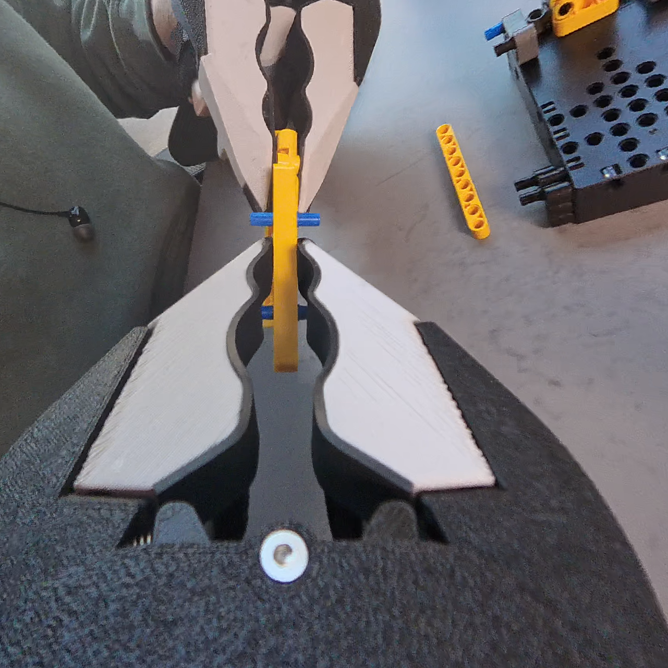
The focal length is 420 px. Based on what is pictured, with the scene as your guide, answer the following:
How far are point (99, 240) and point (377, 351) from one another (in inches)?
8.96

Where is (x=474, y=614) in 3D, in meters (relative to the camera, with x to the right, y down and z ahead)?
(0.015, 0.030, 0.053)

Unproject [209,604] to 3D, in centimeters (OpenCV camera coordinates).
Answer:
(-1.5, 3.0, 5.0)

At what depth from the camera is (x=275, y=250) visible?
13.4 cm

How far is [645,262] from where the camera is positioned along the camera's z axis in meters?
0.17

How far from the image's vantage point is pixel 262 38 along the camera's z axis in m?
0.16

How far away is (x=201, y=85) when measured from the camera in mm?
151

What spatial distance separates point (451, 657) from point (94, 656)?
37mm

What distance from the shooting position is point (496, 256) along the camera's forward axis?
191 mm

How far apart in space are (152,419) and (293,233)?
8.2 cm

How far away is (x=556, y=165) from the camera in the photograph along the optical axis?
18.0 centimetres

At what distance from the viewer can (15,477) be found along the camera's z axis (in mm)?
62

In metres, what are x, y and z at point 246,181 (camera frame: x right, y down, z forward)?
(-0.034, -0.058, 0.149)

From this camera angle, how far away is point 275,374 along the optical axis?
22.4cm

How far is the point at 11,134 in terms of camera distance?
21.5 centimetres

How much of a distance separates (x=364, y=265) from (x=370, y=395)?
0.15 metres
